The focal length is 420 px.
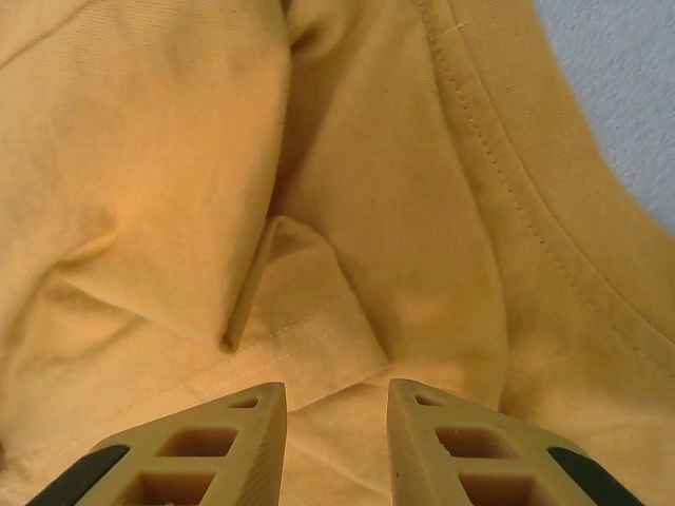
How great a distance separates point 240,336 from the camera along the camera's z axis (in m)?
0.12

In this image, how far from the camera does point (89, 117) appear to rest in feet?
0.37

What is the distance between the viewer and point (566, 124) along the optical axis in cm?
9.8

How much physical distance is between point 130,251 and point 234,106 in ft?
0.17

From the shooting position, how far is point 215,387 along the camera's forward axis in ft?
0.42

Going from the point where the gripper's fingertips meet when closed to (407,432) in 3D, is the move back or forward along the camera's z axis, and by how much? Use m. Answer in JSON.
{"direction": "back", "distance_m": 0.022}

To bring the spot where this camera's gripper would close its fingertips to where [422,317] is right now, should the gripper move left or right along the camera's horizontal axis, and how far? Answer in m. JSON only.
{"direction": "right", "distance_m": 0.022}

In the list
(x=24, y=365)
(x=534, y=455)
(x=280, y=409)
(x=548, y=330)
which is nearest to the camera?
(x=534, y=455)

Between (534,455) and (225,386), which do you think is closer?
(534,455)

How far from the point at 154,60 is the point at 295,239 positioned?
5.7 cm

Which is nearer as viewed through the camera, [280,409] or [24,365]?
[280,409]

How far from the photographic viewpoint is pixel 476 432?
0.07m

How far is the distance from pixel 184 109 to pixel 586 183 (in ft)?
0.33

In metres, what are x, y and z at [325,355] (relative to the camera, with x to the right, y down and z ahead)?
(-0.003, 0.029, 0.114)

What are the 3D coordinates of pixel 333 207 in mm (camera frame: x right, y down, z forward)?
(0, -12, 112)

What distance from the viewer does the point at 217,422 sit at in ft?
0.24

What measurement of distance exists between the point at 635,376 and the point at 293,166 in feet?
0.33

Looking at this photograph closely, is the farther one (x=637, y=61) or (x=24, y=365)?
(x=24, y=365)

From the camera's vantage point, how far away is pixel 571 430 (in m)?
0.11

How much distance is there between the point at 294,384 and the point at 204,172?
0.206 feet

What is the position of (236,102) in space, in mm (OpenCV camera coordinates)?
(-23, -35, 99)

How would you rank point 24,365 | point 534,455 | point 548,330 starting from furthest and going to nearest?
point 24,365, point 548,330, point 534,455

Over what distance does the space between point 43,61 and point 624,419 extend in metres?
0.18

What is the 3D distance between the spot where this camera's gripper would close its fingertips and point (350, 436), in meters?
0.03

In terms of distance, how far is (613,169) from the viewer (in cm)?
9.8

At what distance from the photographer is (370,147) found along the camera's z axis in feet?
0.35

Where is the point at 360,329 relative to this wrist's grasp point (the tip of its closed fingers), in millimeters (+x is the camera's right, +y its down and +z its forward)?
(6, -13, 17)
